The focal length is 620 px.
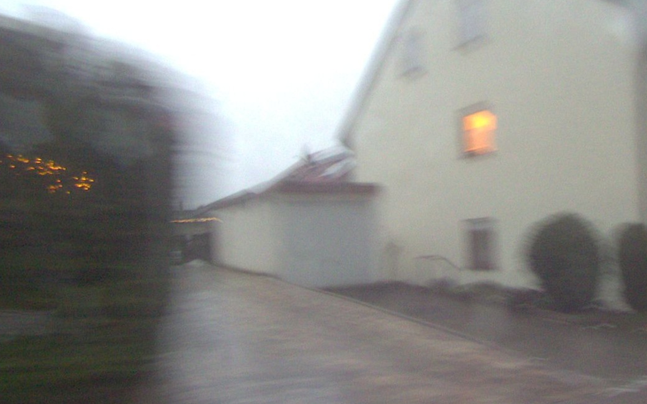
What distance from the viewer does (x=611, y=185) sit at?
38.2 ft

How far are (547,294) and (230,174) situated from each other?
7.34 metres

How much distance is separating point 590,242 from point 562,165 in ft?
11.2

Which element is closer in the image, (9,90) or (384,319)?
(9,90)

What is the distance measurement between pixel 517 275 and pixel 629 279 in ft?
16.0

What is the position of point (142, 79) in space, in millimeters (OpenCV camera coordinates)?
(-1053, -690, 3933)

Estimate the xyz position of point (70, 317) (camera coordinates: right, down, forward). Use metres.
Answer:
(-1.37, 0.62, 3.59)

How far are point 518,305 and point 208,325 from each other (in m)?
5.68

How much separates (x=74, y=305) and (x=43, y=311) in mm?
168

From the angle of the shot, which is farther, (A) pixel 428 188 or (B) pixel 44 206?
(A) pixel 428 188

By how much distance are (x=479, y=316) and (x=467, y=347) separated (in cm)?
323

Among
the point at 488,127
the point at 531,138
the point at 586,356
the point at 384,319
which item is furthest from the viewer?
the point at 488,127

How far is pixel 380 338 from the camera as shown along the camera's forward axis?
7.87 meters

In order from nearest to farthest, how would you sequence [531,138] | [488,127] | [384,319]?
[384,319], [531,138], [488,127]

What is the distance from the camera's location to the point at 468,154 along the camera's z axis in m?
16.1

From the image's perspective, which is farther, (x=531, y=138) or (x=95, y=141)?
(x=531, y=138)

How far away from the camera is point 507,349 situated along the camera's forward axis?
712 centimetres

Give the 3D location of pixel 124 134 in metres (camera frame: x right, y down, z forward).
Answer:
(-1.10, -0.35, 3.71)

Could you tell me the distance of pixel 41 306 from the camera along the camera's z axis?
3.44 metres

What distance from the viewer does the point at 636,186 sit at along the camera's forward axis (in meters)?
11.1

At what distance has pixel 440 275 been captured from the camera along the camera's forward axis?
1473 cm

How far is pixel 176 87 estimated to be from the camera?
4.46 m

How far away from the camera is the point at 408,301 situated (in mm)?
12335
